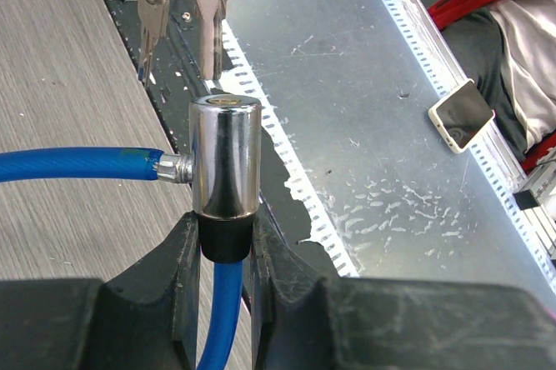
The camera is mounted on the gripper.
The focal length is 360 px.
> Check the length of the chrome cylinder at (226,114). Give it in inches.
1.7 inches
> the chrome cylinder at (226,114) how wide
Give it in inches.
0.9 inches
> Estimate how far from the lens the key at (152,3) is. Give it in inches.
4.5 inches
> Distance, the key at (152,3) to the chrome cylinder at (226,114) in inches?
1.7 inches
